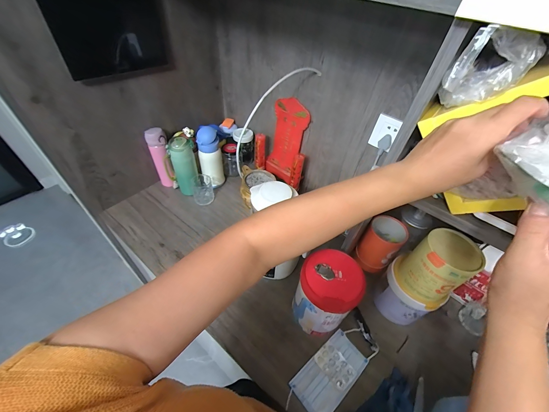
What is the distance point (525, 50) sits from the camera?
226 mm

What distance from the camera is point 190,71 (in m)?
0.787

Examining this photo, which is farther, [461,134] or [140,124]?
[140,124]

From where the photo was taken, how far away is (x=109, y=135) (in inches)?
28.10

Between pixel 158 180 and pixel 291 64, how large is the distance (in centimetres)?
63.1

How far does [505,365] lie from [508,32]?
315 mm

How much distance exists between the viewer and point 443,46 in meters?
0.261

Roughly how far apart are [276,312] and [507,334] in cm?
47.4

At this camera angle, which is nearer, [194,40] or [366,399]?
[366,399]

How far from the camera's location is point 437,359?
1.757 ft

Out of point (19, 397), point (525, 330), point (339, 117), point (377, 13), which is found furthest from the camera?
point (339, 117)

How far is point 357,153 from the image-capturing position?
0.713 metres

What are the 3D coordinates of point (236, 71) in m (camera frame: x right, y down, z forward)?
(-0.135, -0.478, 0.851)

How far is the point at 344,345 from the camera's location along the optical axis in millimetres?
568

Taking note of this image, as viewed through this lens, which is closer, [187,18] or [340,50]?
[340,50]

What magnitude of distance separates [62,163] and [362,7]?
0.838 metres

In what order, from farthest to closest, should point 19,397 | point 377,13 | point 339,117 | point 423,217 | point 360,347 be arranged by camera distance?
point 339,117
point 423,217
point 360,347
point 377,13
point 19,397

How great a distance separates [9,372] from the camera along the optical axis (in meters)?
0.148

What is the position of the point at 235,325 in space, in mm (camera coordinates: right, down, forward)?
(-95, 294, 584)

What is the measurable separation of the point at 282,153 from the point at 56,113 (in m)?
0.644

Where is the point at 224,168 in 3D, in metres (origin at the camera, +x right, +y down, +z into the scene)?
(-0.195, -0.145, 0.929)

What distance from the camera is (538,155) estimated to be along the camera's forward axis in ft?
0.654

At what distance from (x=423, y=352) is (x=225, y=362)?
1.077 meters
